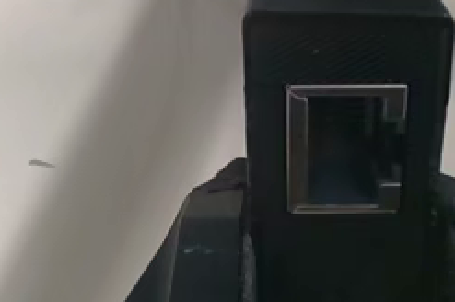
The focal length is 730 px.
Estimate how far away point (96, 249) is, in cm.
21.2
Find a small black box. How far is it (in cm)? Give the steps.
Pixel: (345, 140)
Opposite edges: (249, 185), (430, 185)
Span in the image = 430 − 249 = 181 px
Real span ≈ 1.9 cm
Distance = focal length × real span ÷ span in the image = 730 × 1.9 ÷ 181 = 7.7 cm
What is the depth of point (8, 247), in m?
0.199
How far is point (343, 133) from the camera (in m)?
0.077
